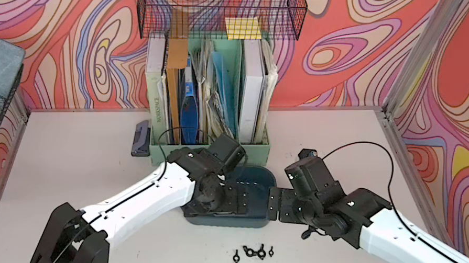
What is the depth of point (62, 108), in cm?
125.7
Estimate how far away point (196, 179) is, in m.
0.604
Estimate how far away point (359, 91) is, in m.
1.229
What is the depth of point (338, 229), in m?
0.571
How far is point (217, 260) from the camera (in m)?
0.919
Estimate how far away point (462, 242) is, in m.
0.954
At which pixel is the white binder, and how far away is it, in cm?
(252, 73), 93.8 cm
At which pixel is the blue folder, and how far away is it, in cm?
(189, 110), 97.8 cm
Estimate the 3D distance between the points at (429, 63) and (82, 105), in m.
1.042
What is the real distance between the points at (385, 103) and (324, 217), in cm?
82.4
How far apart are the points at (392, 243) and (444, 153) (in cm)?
64.5
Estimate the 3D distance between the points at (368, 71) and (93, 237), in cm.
100.5
